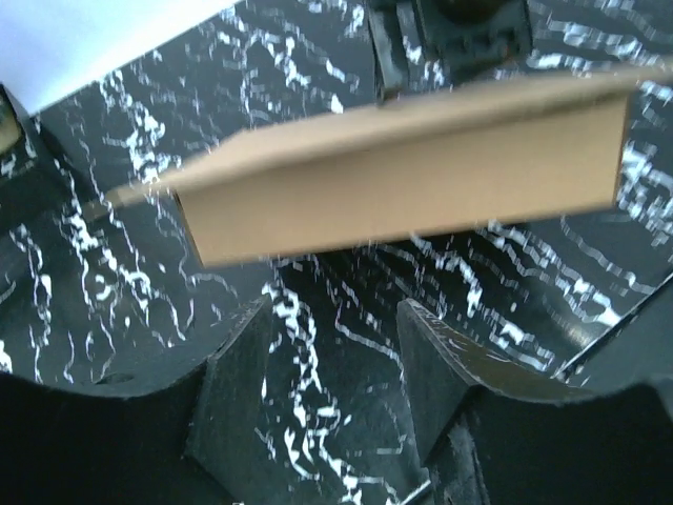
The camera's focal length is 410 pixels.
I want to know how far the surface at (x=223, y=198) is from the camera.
24 cm
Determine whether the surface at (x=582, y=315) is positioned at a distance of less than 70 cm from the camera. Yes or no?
yes
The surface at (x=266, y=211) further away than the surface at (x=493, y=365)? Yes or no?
yes
